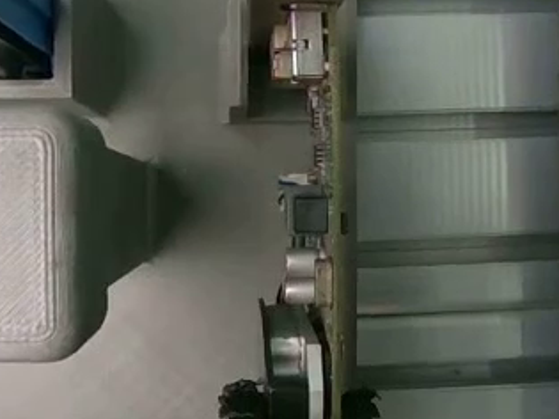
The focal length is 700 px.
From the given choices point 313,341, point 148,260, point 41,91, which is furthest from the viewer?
point 148,260

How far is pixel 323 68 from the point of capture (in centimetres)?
14.0

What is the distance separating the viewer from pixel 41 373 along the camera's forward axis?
8.37 inches

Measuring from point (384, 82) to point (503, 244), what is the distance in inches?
2.51

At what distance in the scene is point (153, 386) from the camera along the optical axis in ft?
0.707

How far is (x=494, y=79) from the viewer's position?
0.730ft

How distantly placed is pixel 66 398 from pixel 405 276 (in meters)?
0.113

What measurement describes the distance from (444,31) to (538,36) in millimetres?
30

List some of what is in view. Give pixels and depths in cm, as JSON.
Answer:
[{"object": "gpu", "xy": [320, 233], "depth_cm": 14.7}]

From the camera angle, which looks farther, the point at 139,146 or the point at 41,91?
the point at 139,146

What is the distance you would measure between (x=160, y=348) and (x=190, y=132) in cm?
6.8

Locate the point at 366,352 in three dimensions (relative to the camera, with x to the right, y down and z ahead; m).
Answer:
(0.028, 0.046, 0.226)

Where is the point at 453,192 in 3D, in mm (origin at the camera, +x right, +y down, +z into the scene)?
(55, -5, 224)

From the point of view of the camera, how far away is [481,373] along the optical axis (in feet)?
0.740

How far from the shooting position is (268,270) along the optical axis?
0.217 m

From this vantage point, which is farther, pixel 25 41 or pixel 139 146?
pixel 139 146

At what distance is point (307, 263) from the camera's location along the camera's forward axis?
0.150 m

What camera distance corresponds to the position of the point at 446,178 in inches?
8.80
